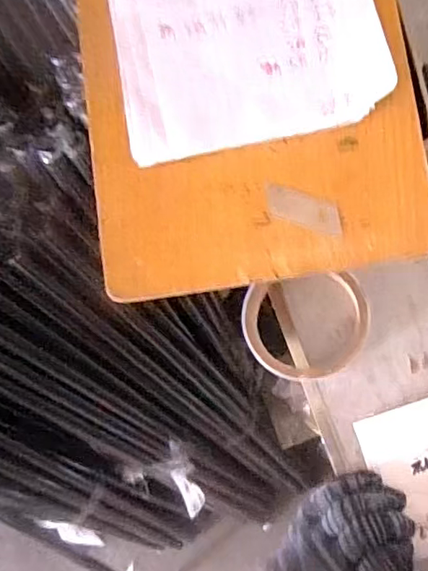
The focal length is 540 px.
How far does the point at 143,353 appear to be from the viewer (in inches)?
28.83

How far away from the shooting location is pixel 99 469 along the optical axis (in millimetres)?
844

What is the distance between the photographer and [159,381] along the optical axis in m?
0.77

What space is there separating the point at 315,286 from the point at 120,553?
0.96m

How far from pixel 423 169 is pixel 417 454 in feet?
0.66

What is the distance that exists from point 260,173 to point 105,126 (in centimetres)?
9.5

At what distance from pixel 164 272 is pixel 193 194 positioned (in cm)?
4.9

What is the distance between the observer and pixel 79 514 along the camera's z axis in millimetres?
831

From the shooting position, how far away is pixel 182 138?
33.1 cm

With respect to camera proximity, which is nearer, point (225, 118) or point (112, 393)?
point (225, 118)

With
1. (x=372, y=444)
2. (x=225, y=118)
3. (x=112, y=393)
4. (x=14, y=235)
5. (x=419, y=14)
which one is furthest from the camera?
(x=112, y=393)

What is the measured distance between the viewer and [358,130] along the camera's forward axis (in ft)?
1.05

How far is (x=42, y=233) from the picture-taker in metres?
0.58

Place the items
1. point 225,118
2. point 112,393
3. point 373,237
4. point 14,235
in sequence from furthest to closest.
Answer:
1. point 112,393
2. point 14,235
3. point 225,118
4. point 373,237

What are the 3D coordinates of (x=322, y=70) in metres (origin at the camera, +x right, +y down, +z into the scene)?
(0.065, -0.123, 0.325)

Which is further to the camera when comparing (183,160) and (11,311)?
(11,311)

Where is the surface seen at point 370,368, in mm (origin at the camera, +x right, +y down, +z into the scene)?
(119, 64, 390)

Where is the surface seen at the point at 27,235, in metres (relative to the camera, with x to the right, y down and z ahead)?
(-0.177, -0.044, 0.577)

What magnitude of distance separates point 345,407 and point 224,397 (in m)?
0.47

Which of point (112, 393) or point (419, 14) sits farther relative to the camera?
point (112, 393)

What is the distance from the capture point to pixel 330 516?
35.4cm

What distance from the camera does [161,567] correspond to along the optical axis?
1.14 m

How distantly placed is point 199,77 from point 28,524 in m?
0.67
